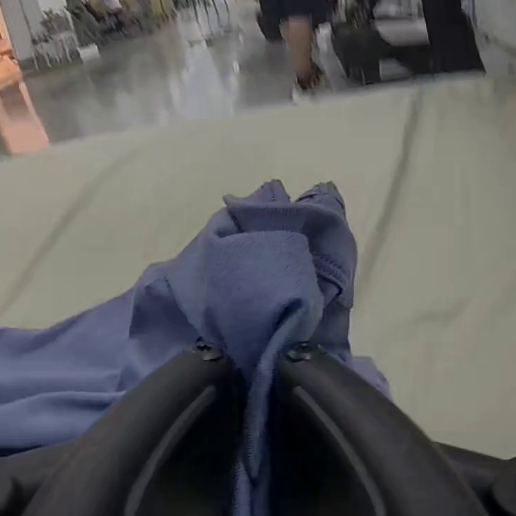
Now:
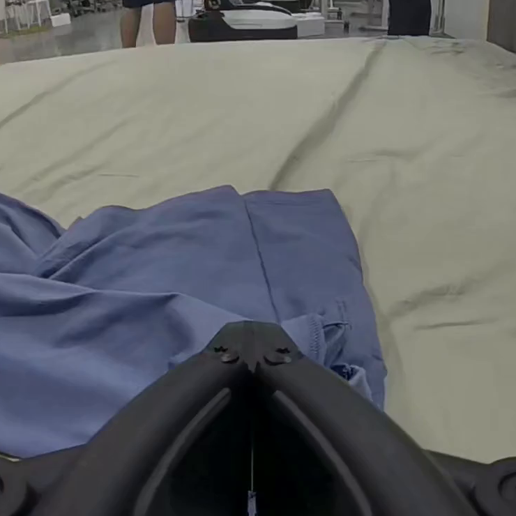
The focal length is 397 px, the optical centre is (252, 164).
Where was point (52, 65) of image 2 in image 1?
[80, 154]
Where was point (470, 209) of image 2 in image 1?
[506, 388]
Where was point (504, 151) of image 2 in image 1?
out of view
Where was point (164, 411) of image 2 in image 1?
on the gripper
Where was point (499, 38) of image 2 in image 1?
out of view
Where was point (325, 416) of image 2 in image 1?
on the gripper
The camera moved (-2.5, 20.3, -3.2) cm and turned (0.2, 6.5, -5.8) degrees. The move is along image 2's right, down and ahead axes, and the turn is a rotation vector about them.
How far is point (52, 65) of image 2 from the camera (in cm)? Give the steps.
Same point in image 1: (80, 154)
Lens distortion: too large to triangulate
Depth ~ 103.2 cm
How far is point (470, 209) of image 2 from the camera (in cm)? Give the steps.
Same point in image 1: (506, 388)
Lens distortion: too large to triangulate
Depth ~ 36.0 cm
